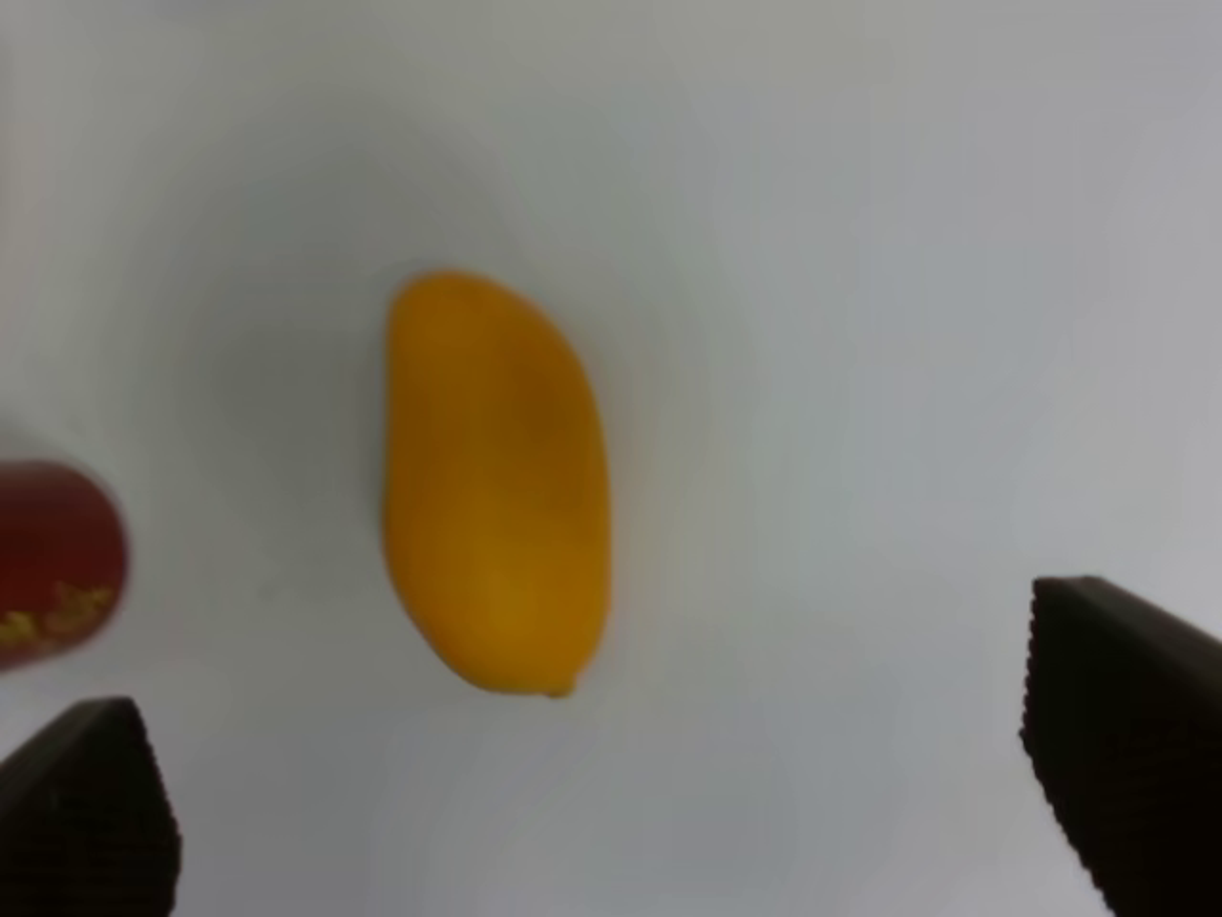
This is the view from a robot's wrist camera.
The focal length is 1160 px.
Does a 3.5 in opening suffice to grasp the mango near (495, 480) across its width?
Yes

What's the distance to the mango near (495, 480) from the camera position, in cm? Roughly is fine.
32

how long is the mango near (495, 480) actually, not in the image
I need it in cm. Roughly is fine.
12

